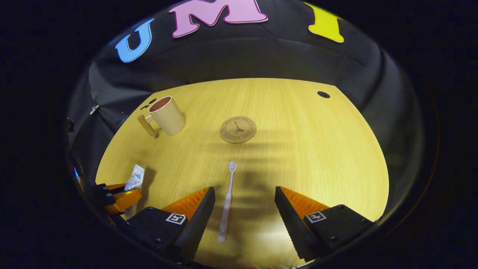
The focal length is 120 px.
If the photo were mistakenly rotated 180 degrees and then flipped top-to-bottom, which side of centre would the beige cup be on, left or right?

right

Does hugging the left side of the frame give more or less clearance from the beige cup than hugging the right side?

less

